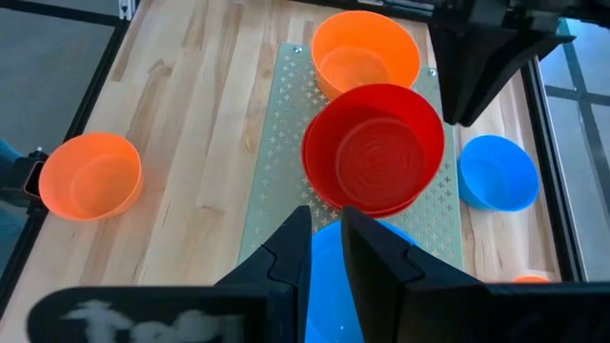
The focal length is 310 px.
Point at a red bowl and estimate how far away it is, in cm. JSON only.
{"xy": [374, 137], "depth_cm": 32.0}
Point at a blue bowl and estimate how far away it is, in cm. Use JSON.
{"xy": [498, 184], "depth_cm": 48.8}
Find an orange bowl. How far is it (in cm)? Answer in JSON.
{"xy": [365, 52], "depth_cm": 37.6}
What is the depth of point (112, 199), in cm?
42.0
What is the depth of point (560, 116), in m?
1.67
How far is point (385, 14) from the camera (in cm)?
60.9
